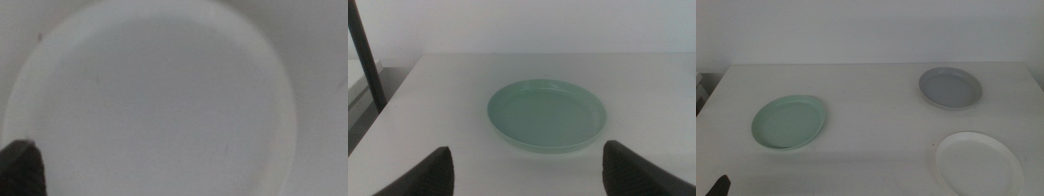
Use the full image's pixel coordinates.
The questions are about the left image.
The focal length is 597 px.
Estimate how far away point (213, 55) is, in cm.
40.6
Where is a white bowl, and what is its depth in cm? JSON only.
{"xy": [153, 114], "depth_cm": 39.6}
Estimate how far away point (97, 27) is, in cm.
42.5
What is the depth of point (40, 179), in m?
0.115
